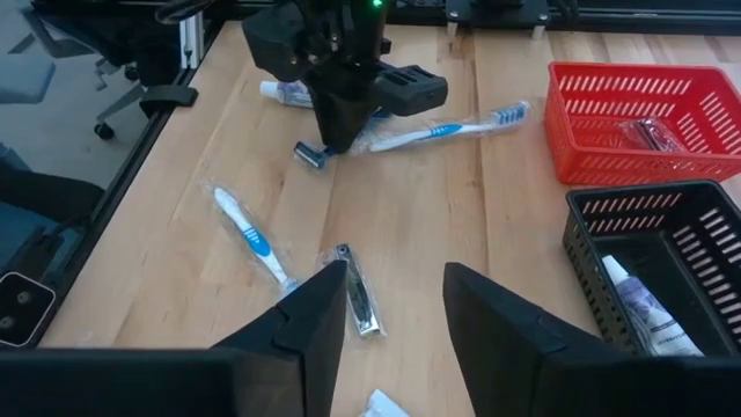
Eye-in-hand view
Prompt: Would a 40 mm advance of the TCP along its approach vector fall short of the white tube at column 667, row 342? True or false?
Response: true

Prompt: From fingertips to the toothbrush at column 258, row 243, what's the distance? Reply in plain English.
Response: Around 221 mm, I'd say.

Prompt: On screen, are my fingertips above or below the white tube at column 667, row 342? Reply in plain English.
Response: The fingertips appear above the white tube at column 667, row 342 in the image.

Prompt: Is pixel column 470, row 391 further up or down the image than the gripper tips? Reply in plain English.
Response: In the image, pixel column 470, row 391 appears further down.

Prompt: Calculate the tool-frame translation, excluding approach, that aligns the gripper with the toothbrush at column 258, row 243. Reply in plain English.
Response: The in-plane displacement from the gripper axis to the toothbrush at column 258, row 243 amounts to 100 mm to the left and 77 mm down.

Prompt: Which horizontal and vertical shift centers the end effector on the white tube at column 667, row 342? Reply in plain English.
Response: 185 mm to the right and 110 mm down to line up with the white tube at column 667, row 342.

